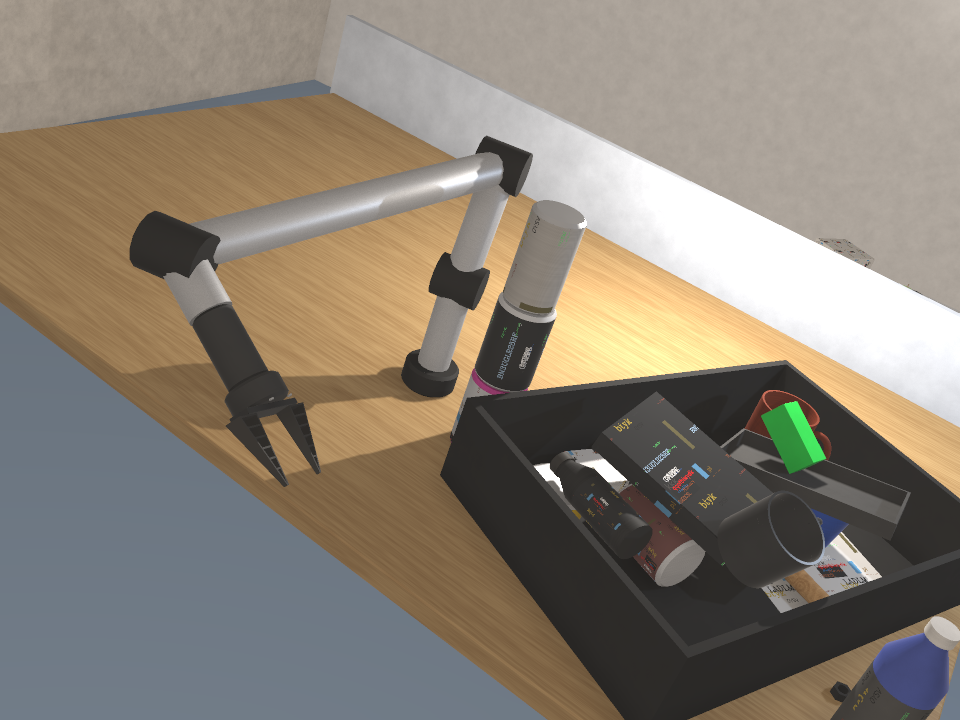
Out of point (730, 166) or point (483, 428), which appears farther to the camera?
point (730, 166)

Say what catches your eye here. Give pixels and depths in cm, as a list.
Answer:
- tray (823,482): 128.2 cm
- mug (761,545): 103.3 cm

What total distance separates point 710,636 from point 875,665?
7.48 inches

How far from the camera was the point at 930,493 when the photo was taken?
1314 millimetres

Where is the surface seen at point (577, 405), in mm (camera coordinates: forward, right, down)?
(1258, 126, 59)

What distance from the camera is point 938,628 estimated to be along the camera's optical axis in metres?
0.923

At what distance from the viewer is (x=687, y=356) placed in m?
1.685

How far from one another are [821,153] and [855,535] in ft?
10.760

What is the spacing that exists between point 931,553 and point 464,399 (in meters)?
0.669

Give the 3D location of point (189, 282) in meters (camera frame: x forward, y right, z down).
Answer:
(0.910, -0.271, -0.072)

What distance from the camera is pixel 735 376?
1426 mm

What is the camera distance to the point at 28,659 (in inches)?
74.44

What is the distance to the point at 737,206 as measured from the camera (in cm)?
187.3

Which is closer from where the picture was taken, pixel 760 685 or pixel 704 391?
pixel 760 685

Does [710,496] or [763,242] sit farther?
[763,242]

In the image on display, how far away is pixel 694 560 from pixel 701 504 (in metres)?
0.070

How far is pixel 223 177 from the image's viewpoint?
1744 mm

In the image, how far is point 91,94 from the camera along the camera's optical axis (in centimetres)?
398.9
